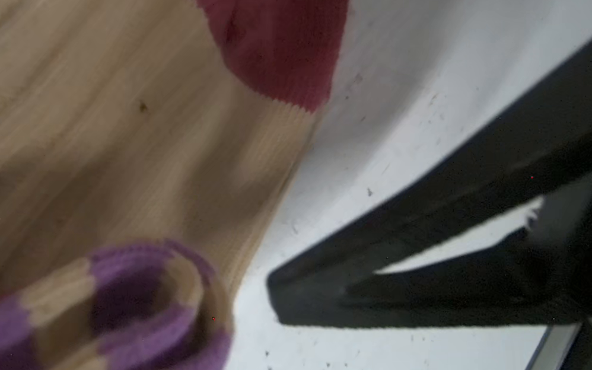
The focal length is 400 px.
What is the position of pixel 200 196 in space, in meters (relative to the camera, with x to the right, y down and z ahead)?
(-0.025, 0.003, 0.098)

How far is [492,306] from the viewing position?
3.95 inches

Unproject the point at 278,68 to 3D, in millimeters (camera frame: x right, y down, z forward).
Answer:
(-6, -27, 106)

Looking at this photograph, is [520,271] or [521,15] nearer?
[520,271]

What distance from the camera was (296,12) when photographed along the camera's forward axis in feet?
0.346

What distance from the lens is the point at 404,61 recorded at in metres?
0.154

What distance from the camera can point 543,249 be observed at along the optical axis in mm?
99

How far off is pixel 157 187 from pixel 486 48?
0.506ft

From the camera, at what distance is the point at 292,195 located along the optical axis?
0.126 metres

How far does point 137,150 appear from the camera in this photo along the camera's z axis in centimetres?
8.5

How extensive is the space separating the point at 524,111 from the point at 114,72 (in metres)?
0.076

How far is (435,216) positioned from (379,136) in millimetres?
77

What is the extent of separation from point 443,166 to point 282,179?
0.049 meters

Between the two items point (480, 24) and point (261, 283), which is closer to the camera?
point (261, 283)

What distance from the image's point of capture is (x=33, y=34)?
0.069 meters

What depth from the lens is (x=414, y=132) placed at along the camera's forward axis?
16.2cm

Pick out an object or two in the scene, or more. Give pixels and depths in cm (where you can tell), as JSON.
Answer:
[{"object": "table", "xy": [422, 62], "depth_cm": 16.1}, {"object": "tan sock", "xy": [51, 155], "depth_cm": 7.2}, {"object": "striped sock", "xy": [45, 369]}]

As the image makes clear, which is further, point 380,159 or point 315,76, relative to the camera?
point 380,159
